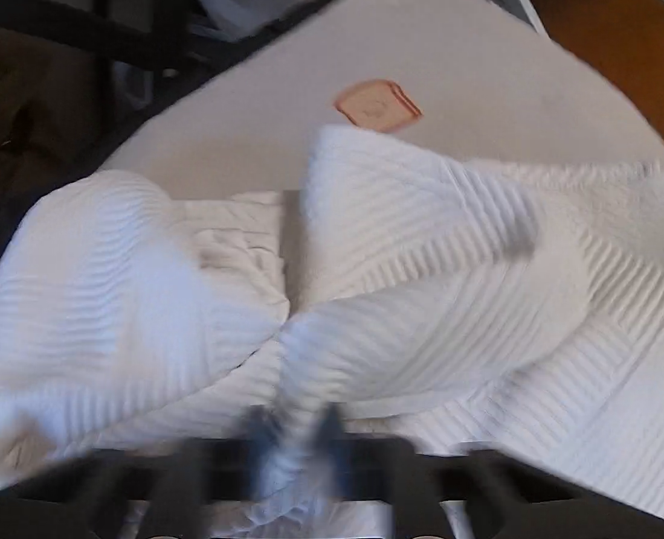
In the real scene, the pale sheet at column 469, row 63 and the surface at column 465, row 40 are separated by 2.0 cm, point to point.
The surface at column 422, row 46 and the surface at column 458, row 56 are 2.1 cm apart.
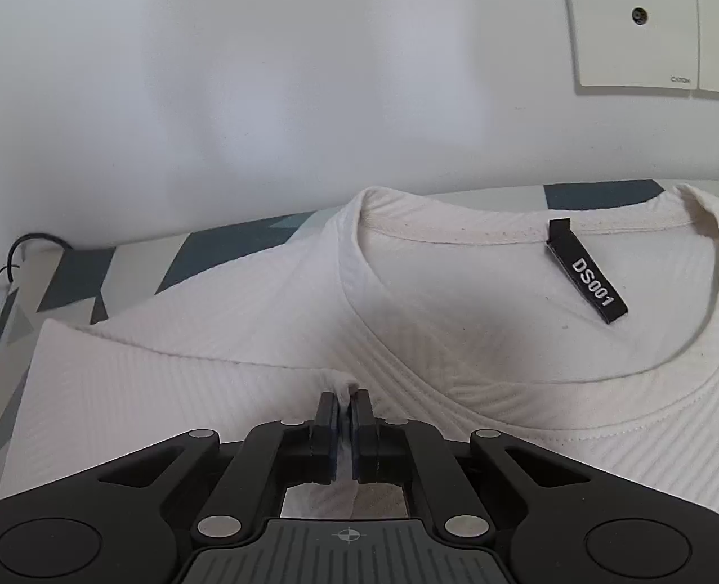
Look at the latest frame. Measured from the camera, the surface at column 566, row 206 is 25.2 cm away.
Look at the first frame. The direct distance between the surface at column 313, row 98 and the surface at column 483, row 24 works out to 11.2 cm.
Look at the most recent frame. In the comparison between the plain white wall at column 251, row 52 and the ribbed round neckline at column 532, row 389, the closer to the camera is the ribbed round neckline.
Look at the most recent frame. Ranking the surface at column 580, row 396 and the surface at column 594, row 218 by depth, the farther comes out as the surface at column 594, row 218.
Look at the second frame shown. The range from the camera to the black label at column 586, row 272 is 20.8 cm.
